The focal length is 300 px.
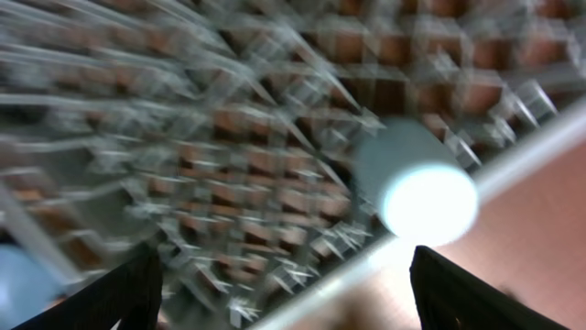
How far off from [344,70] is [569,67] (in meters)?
0.17

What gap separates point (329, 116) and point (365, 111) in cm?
3.2

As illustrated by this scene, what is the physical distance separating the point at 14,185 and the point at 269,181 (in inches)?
8.78

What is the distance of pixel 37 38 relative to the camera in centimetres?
30.8

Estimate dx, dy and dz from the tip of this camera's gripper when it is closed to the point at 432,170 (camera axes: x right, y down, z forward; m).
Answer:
(0.084, -0.031, 0.079)

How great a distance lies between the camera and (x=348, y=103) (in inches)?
10.44

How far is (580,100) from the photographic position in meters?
0.23

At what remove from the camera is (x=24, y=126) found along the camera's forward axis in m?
0.30

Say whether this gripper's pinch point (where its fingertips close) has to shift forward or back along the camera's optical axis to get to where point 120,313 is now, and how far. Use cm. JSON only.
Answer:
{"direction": "back", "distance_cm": 2.3}

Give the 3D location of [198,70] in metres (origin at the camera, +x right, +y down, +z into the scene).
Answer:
(-0.087, -0.089, 0.282)

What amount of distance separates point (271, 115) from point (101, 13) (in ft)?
0.64

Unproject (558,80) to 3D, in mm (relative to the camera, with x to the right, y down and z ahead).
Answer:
(212, -66, 233)

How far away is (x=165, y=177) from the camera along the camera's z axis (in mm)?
313

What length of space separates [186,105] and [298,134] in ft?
0.37

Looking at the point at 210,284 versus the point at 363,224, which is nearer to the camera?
the point at 363,224

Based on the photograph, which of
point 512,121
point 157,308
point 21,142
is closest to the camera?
point 157,308

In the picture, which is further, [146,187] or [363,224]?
[146,187]

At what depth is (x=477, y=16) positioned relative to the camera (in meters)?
0.23

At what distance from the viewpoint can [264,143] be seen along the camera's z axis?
0.947 ft

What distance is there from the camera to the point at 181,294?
1.042 feet

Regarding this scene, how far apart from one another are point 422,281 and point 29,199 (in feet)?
1.04

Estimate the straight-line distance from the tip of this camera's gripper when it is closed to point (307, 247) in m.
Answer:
0.20

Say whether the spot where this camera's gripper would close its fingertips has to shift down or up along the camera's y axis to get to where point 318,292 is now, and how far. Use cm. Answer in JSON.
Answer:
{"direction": "down", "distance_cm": 9.1}

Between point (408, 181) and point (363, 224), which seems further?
point (363, 224)

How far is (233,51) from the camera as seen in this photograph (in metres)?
0.27

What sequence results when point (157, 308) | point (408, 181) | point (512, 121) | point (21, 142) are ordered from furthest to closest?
point (21, 142) > point (512, 121) > point (408, 181) > point (157, 308)

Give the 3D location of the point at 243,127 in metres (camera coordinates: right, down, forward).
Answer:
(-0.046, -0.034, 0.289)
